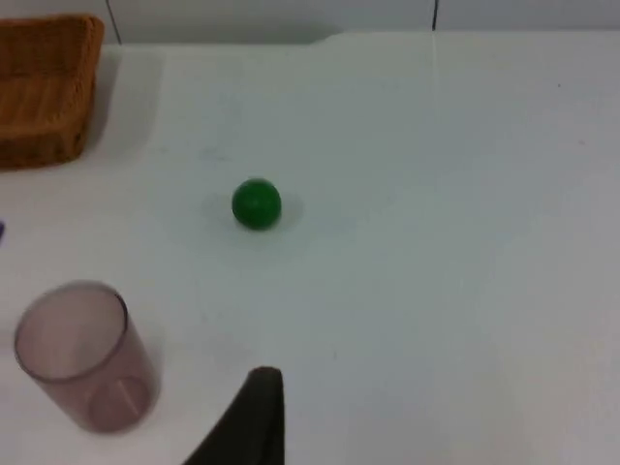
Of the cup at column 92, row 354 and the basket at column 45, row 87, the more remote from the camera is the basket.
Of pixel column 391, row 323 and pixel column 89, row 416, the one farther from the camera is pixel column 391, row 323.
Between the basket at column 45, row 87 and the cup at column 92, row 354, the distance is 400 millimeters.
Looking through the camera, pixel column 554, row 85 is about 661 millimeters away.
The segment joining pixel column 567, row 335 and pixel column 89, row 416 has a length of 349 millimeters.
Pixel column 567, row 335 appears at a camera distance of 455 millimeters.
